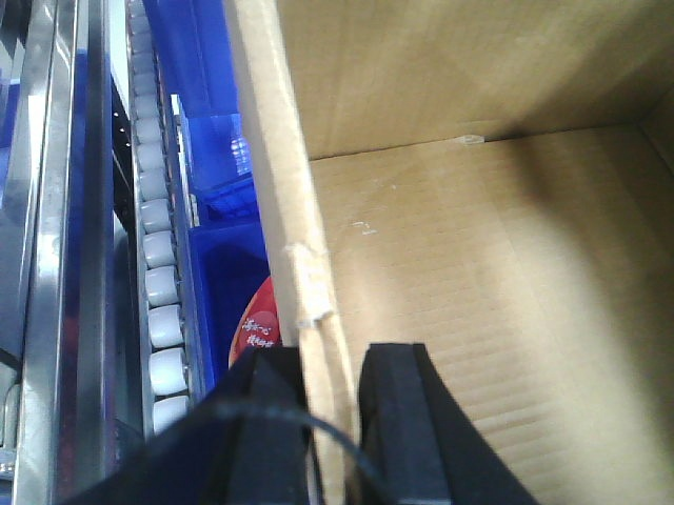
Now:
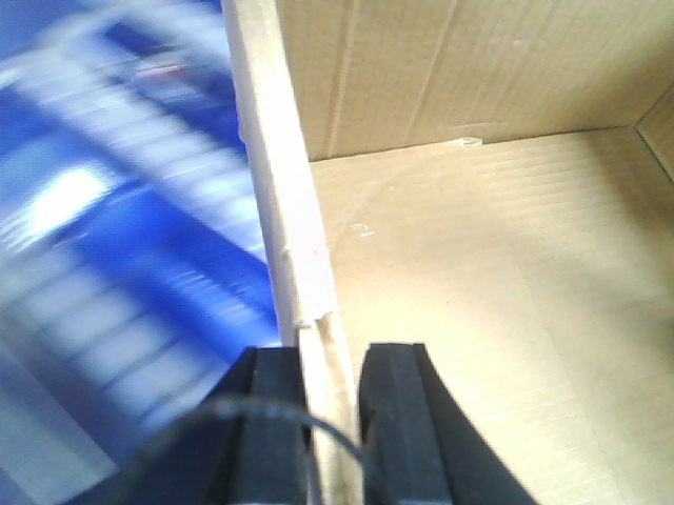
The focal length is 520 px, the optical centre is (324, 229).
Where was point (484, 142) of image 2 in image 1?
[486, 140]
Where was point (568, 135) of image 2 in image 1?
[571, 132]
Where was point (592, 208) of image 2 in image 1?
[594, 206]
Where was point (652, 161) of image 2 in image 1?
[654, 158]
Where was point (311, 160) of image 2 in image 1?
[312, 159]
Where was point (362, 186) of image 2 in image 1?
[363, 185]
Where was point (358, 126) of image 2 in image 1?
[359, 124]
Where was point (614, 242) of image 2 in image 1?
[616, 239]
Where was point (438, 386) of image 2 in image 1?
on the gripper
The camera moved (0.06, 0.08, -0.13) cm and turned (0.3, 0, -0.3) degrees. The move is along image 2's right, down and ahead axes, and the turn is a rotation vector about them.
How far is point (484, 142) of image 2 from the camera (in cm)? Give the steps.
Match in image 1: (486, 140)
Lens distortion: small
Without the rotation = (486, 140) rotated by (-0.3, 0, 0.3) degrees = (486, 144)
Shift in x = 486 - 484 = 2 px, too small to triangulate
Depth ≈ 36.9 cm
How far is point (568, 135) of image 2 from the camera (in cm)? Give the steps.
Match in image 1: (571, 132)
Lens distortion: small
Without the rotation = (571, 132) rotated by (-0.3, 0, 0.3) degrees = (571, 136)
Shift in x = 571 - 568 = 3 px, too small to triangulate
Depth ≈ 39.0 cm
